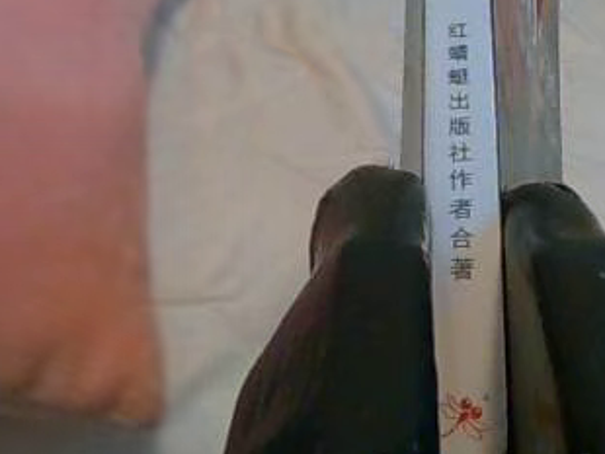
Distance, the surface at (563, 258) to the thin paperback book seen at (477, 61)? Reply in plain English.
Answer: The surface at (563, 258) and the thin paperback book seen at (477, 61) are 3.6cm apart.
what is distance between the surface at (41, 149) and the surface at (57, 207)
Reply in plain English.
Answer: From the surface at (41, 149) to the surface at (57, 207) it is 2.2cm.
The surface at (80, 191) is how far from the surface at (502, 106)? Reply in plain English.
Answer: The real-world distance between the surface at (502, 106) and the surface at (80, 191) is approximately 21.1cm.
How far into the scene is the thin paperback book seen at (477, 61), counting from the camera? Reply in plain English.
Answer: The thin paperback book seen at (477, 61) appears at a camera distance of 10.0cm.
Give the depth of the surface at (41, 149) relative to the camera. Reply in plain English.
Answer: By my estimate, the surface at (41, 149) is 28.2cm from the camera.
